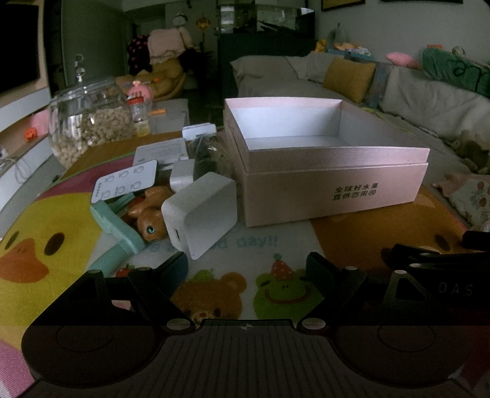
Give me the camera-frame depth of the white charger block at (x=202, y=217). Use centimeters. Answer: 15.1 centimeters
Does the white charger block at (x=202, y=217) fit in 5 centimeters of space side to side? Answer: no
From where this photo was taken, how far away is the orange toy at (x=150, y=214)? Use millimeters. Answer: 165 millimeters
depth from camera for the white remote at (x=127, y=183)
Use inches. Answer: 8.4 inches
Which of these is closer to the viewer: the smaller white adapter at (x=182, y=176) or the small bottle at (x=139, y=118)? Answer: the smaller white adapter
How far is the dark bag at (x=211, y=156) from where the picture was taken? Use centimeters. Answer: 25.6 centimeters
